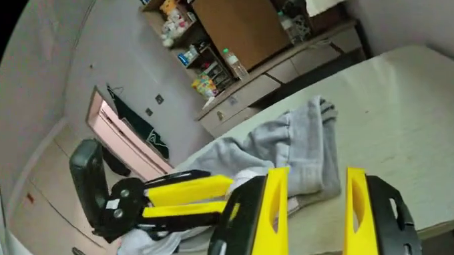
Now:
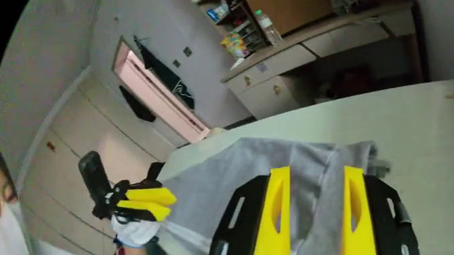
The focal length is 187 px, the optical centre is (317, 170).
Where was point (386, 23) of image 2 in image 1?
[336, 42]
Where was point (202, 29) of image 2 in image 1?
[173, 75]
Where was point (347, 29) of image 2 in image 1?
[304, 53]
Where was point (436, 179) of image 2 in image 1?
[388, 97]
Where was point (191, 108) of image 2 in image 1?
[166, 157]
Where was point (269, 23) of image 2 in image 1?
[235, 59]
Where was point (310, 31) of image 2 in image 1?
[273, 61]
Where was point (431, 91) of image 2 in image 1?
[373, 61]
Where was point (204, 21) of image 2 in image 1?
[175, 67]
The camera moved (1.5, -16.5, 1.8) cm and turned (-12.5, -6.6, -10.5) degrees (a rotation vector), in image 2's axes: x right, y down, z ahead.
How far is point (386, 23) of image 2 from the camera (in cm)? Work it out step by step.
Same point in image 1: (336, 42)
Lens distortion: too large to triangulate
Depth by eye ≈ 75.6 cm
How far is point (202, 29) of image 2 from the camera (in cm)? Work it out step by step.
Same point in image 1: (173, 75)
Lens distortion: too large to triangulate
Depth by eye ≈ 135.5 cm
